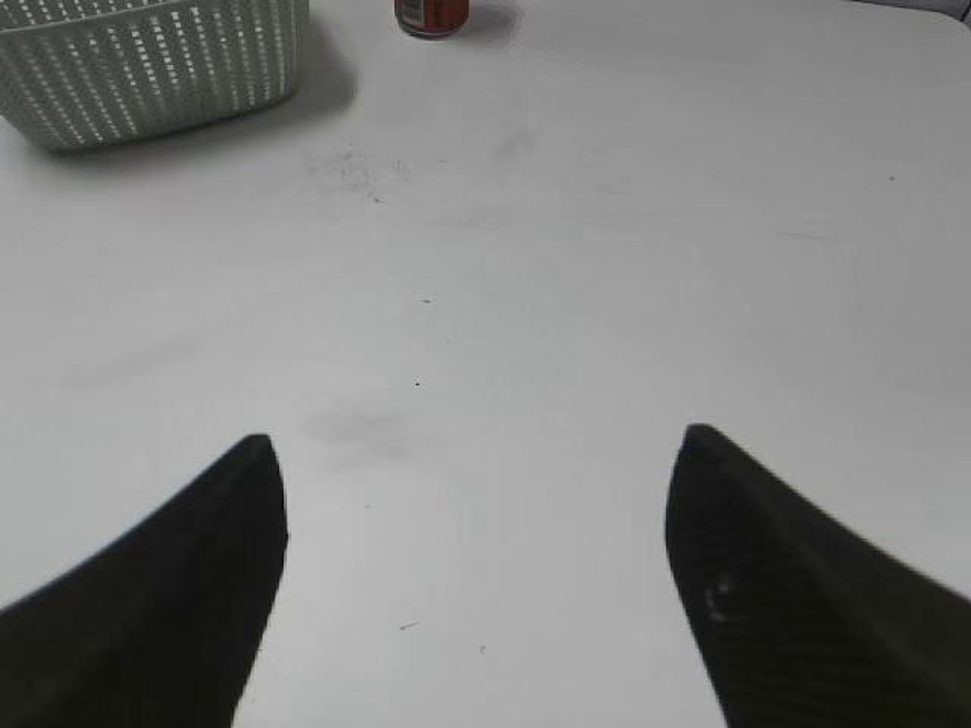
How far does the camera sit from the basket at 96,72?
A: 87.8 centimeters B: 40.7 centimeters
B
alignment move for the basket at 96,72?
A: 20.2 centimeters left; 3.5 centimeters down B: 20.2 centimeters right; 3.5 centimeters up C: 20.2 centimeters left; 3.5 centimeters up D: 20.2 centimeters right; 3.5 centimeters down
C
